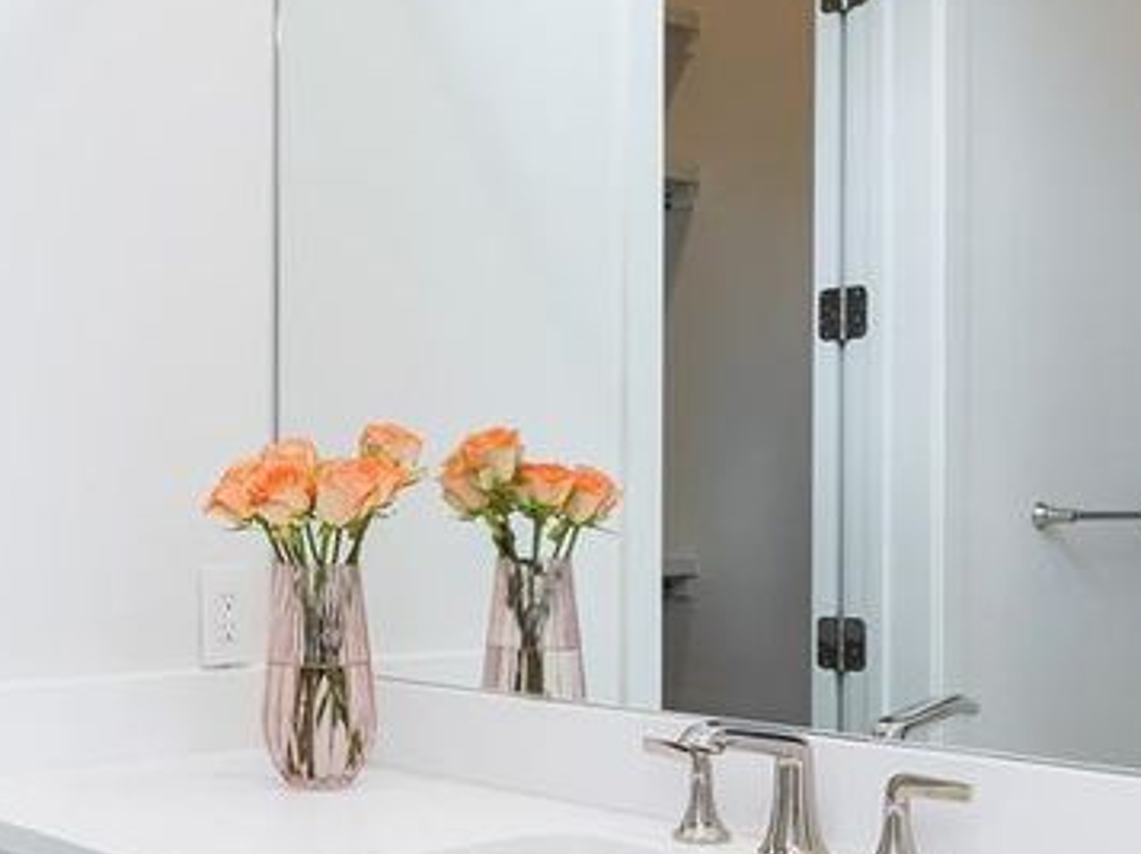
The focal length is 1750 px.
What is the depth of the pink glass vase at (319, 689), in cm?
172.7
